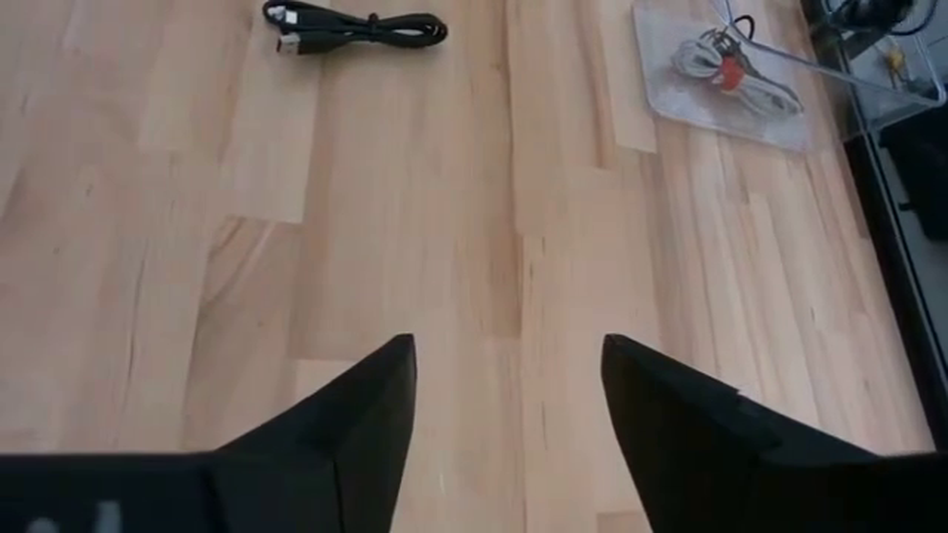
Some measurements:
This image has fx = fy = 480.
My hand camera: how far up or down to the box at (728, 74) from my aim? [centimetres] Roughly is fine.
Up by 7 centimeters

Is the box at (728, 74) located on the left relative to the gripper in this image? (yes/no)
No

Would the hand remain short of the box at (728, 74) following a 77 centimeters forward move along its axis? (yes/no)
No

